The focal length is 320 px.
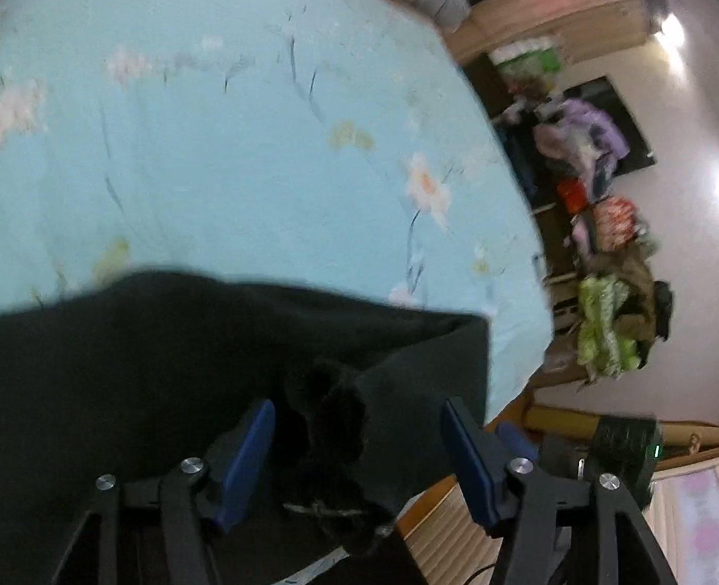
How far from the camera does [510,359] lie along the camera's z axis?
13.90 inches

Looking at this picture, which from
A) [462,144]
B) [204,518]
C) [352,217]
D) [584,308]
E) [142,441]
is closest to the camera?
[204,518]

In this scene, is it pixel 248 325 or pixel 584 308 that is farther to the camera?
pixel 584 308

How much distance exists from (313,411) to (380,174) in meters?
0.20

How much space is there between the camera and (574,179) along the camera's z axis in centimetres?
129.4

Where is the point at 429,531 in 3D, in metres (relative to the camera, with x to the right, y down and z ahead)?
(0.252, 0.844, 0.890)

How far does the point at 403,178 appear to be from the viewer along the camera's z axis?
11.29 inches

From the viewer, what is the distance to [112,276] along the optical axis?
0.10m

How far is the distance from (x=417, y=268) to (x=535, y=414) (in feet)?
7.17

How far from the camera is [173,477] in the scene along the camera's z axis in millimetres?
60

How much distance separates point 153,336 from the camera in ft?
0.34

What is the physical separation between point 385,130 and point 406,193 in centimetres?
8.0

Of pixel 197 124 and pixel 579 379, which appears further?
pixel 579 379

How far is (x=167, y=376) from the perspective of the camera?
0.10 m

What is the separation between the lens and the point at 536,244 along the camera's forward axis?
619 mm

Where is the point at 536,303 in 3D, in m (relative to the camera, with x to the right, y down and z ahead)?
(0.306, 0.014, 0.497)

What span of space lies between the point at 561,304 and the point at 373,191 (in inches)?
66.95
